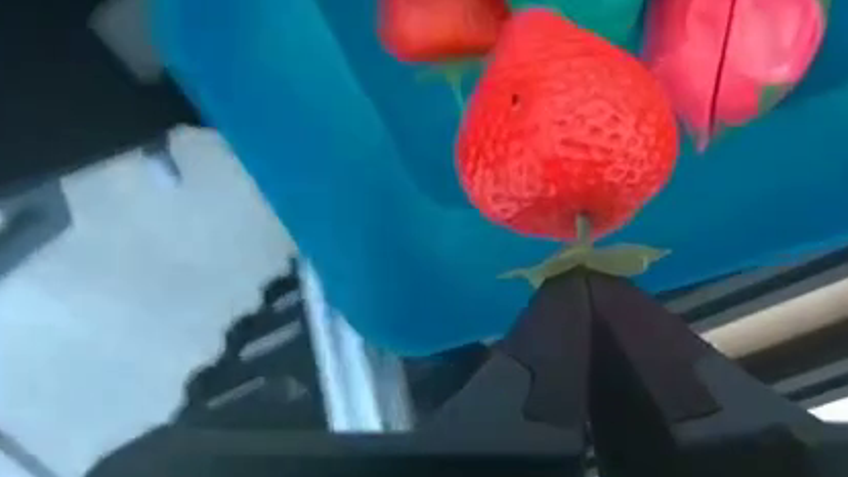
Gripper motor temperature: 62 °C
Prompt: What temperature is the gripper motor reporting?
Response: 62 °C

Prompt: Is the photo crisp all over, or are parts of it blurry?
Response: Parts of it are blurry

Prompt: Grasp planning: width of the red strawberry at [566, 125]? Reply in plain English.
Response: The red strawberry at [566, 125] measures 36 mm across.

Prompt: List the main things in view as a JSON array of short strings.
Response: ["strawberry", "blue container", "dark gripper jaws", "pink object"]

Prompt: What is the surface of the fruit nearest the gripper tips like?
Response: Dimpled and bumpy

